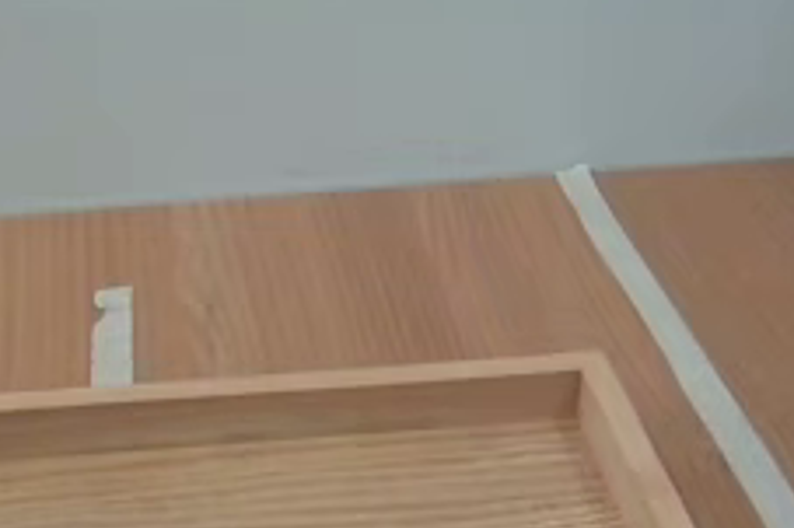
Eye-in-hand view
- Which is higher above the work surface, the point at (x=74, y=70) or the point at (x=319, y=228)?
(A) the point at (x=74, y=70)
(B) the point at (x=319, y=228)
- A
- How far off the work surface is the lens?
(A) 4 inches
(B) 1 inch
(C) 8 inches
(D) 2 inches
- C
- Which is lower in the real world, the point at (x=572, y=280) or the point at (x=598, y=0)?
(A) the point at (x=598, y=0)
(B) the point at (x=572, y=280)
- B
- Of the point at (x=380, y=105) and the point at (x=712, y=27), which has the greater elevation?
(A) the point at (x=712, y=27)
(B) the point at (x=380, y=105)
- A
